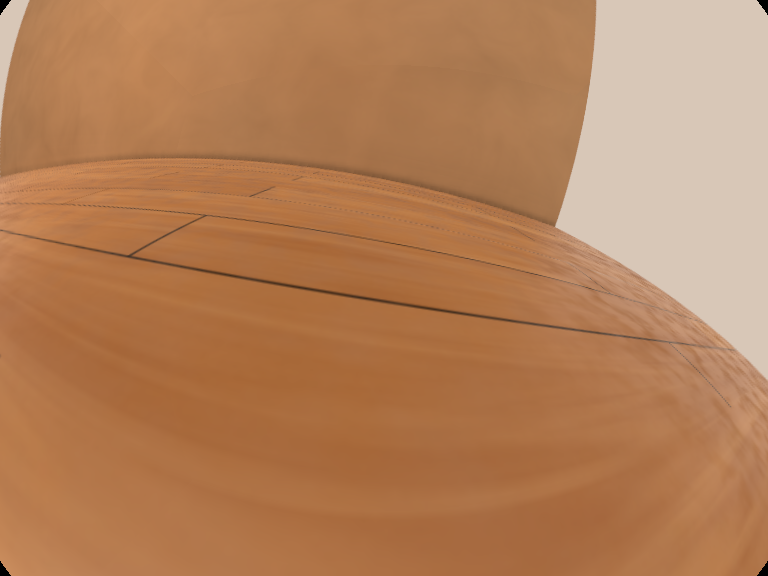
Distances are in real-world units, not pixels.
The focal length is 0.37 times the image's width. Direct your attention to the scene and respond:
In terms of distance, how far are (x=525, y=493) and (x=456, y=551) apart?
0.113 ft

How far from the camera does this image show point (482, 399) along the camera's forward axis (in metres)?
0.115

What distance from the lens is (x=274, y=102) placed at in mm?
956

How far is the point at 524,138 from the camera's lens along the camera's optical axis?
105.8cm

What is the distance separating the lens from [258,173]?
669 mm

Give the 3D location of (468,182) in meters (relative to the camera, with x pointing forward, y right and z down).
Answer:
(1.153, 0.371, -0.464)

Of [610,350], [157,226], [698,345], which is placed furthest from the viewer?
[698,345]

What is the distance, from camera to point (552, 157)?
3.588 ft

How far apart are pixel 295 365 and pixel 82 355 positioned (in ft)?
0.343

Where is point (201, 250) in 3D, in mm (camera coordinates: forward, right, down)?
(189, -143, -29)

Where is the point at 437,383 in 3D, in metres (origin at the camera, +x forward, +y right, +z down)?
(0.120, 0.024, 0.043)

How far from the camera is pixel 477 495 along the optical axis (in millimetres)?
72

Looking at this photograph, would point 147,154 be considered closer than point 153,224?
No

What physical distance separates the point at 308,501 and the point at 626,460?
0.459ft

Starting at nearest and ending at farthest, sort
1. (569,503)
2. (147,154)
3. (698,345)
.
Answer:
(569,503) < (698,345) < (147,154)

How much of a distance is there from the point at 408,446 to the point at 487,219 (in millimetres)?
692

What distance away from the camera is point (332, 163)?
1.097 m

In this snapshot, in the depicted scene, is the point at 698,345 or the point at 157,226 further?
the point at 698,345

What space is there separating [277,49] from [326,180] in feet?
2.578

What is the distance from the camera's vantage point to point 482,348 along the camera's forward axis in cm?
15.2

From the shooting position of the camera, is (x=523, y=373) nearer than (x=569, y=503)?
No

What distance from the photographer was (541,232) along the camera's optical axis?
0.792 metres

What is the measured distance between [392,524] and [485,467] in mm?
40
